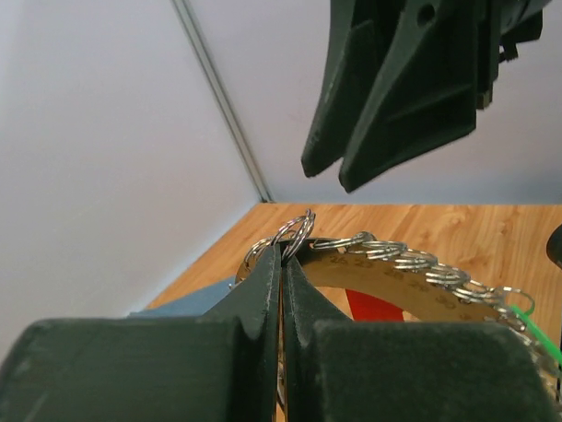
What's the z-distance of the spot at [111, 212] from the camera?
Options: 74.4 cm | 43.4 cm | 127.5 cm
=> 74.4 cm
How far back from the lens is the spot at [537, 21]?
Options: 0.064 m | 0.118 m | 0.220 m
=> 0.220 m
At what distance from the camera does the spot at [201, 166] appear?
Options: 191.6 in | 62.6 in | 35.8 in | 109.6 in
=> 35.8 in
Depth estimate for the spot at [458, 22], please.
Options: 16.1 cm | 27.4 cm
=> 16.1 cm
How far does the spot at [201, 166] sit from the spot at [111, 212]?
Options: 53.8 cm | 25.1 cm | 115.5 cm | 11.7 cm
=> 25.1 cm
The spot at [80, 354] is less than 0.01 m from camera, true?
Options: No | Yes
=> No
